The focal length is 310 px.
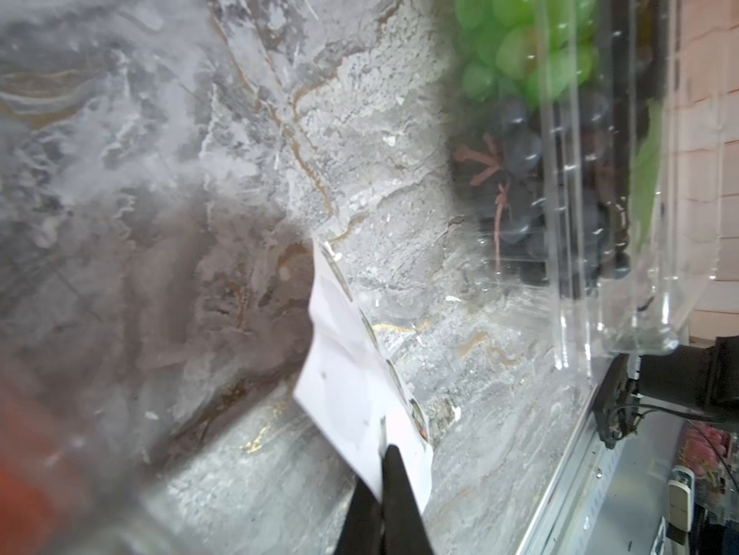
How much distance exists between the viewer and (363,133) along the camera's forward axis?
0.447ft

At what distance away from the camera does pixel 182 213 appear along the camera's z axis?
101mm

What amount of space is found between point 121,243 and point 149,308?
0.019m

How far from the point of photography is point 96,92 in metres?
0.089

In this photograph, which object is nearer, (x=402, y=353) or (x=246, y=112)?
(x=246, y=112)

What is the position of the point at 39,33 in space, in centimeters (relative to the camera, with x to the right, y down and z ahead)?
(-8.2, -5.7, 8.3)

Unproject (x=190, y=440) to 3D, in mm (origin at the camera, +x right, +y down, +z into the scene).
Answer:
(-59, 50, 104)

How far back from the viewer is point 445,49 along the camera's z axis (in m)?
0.161

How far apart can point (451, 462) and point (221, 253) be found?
0.538ft

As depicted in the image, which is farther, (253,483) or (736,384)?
(736,384)

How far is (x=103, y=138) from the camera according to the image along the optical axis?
9.0 centimetres

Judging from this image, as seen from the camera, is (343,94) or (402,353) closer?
(343,94)

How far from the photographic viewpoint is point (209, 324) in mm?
106

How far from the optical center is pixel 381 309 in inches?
5.74

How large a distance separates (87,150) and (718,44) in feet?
2.114

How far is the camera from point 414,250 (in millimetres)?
156

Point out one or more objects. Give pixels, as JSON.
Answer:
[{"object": "white sticker sheet", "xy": [349, 369]}]

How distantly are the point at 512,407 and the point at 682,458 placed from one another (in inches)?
23.97
